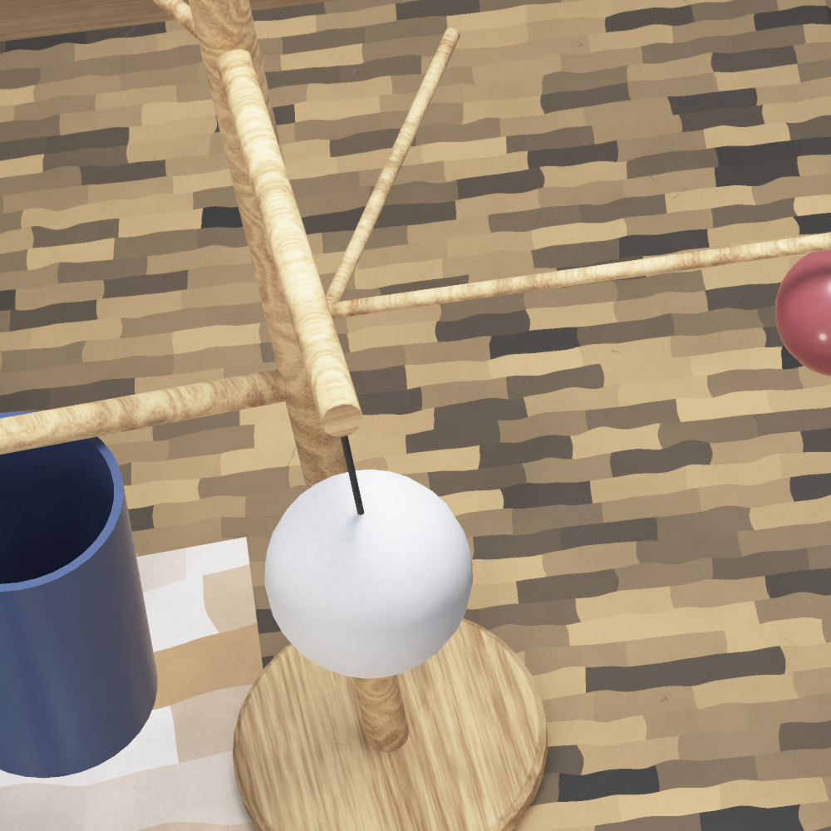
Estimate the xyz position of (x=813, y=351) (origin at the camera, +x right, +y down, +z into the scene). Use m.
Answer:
(0.126, -0.020, 0.930)

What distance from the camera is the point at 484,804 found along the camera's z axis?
114.8 cm

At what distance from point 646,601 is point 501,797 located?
0.382 feet

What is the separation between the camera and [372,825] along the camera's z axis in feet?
3.766

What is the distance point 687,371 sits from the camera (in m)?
1.286

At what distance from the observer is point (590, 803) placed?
3.804 feet

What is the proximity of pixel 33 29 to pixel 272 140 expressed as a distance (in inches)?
63.26

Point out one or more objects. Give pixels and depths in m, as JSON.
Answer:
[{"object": "ball", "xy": [368, 574], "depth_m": 0.769}]

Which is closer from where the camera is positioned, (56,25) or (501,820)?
(501,820)

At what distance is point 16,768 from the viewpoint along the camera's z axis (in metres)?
0.996

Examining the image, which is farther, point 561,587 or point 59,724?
point 561,587

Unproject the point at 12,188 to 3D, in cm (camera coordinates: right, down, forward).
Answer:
(-19.3, -10.9, 140.1)

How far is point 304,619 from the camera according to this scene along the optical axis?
0.777 metres

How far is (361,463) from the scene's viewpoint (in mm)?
1276

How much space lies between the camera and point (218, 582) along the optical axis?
1245mm

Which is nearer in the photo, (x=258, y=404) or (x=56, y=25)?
(x=258, y=404)

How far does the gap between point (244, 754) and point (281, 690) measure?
0.033 m

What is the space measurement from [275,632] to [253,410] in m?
0.120
